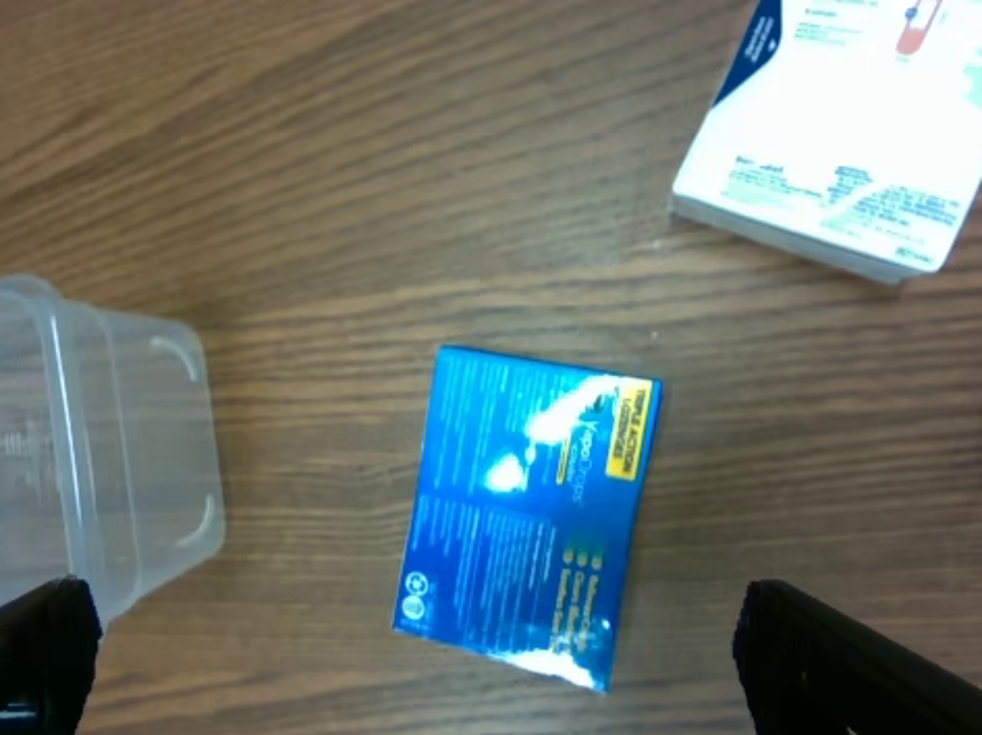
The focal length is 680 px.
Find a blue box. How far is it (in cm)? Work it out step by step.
Location: (540, 426)
Edges: (498, 657), (551, 365)
Size in pixels = sqrt((551 - 498)**2 + (657 - 365)**2) = 297 px
Real size ~ 10.9 cm
Distance from the camera = focal length * real size / size in pixels = 680 * 10.9 / 297 = 25.0 cm
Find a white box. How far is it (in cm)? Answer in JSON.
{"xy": [835, 165], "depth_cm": 20.3}
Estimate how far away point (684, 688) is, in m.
0.254
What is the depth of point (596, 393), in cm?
23.5
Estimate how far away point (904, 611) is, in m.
0.231
